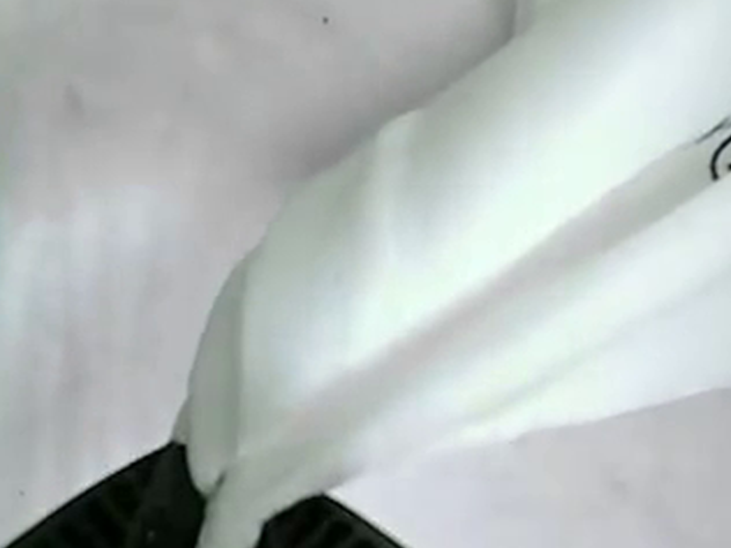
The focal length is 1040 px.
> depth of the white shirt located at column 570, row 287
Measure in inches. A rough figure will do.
about 6 in
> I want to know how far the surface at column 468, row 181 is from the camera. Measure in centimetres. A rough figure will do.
about 16 cm
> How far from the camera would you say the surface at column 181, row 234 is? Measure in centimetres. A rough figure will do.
about 19 cm
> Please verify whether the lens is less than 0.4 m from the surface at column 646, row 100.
yes
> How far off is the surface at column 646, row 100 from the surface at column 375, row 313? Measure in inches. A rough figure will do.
about 2 in
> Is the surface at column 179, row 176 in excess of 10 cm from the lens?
yes
